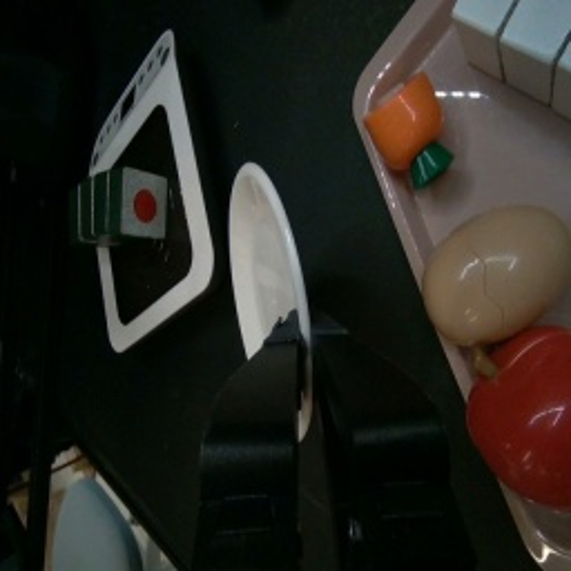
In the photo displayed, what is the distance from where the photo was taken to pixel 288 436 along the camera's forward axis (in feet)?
0.240

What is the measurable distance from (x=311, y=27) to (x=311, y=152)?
0.215 feet

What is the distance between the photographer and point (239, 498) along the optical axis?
0.071m

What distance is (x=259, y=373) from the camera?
0.309ft

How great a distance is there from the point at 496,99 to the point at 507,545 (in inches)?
6.34

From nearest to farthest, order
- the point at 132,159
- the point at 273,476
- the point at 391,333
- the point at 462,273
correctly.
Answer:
the point at 273,476, the point at 462,273, the point at 391,333, the point at 132,159

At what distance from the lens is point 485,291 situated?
0.434 feet

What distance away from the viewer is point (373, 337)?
20.8 cm

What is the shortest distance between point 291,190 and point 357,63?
7.4cm

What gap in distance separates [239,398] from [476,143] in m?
0.159

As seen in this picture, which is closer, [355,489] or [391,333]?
[355,489]

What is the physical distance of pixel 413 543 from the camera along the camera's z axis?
0.065 meters

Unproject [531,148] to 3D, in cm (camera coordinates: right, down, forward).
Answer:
(11.4, -4.7, 16.1)

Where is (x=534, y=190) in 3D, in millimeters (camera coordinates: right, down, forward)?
(114, -32, 160)

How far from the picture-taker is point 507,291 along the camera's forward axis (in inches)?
5.06

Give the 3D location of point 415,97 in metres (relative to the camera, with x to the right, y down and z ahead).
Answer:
(0.062, -0.068, 0.169)

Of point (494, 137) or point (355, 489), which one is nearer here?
point (355, 489)

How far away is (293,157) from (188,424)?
0.196 m

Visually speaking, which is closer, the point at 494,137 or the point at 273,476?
the point at 273,476

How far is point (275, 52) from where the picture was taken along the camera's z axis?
25.9 cm

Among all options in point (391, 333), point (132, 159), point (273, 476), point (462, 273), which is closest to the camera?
point (273, 476)

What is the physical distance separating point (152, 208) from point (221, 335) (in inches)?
3.69

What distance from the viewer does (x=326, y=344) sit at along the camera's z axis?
0.355ft
